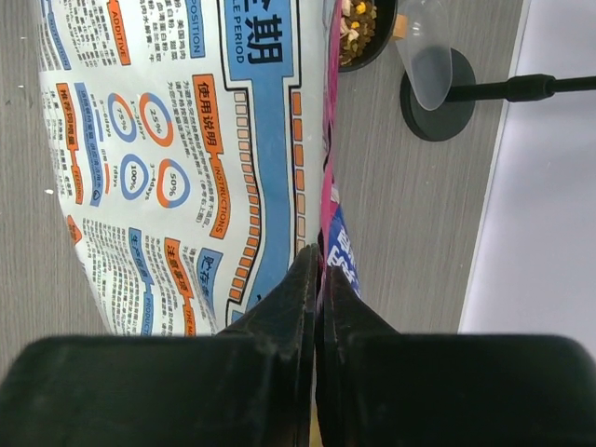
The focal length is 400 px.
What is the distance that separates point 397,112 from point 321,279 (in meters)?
0.387

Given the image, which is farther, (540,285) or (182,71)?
(540,285)

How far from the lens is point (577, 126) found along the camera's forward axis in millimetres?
467

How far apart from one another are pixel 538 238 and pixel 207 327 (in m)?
0.478

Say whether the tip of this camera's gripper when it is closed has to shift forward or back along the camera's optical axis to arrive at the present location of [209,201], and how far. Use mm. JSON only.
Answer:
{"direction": "forward", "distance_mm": 28}

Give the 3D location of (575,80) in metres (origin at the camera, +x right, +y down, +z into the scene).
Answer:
(0.232, -0.120, 0.317)

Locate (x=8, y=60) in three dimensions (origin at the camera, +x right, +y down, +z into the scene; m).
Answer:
(-0.213, -0.120, 0.314)

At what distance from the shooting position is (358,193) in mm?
465

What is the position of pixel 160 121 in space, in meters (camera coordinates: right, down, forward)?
(-0.060, -0.045, 0.184)

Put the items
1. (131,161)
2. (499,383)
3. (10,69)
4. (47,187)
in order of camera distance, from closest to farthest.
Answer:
1. (499,383)
2. (131,161)
3. (10,69)
4. (47,187)

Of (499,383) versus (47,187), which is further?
(47,187)

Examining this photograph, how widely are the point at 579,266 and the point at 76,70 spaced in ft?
1.745

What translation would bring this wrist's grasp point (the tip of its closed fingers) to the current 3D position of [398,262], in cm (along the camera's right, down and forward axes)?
(12.1, 3.3, 36.3)

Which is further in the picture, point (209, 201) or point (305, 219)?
point (209, 201)

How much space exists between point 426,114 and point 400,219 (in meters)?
0.131

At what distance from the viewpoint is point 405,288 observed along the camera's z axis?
1.737 ft

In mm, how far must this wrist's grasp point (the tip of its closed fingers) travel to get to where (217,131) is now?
70

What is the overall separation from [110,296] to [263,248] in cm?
12.6

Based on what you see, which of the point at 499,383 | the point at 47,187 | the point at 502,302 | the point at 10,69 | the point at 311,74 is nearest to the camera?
the point at 499,383

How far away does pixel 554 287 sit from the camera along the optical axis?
485 mm

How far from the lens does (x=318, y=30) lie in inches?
5.07

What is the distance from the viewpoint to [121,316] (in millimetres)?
238

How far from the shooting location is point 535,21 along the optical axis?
1.694ft

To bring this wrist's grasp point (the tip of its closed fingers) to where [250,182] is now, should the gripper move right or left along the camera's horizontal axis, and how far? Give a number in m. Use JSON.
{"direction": "left", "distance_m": 0.028}

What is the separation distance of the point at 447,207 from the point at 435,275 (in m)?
0.096

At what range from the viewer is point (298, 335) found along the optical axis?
8.1cm

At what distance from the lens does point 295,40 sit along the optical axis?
0.134m
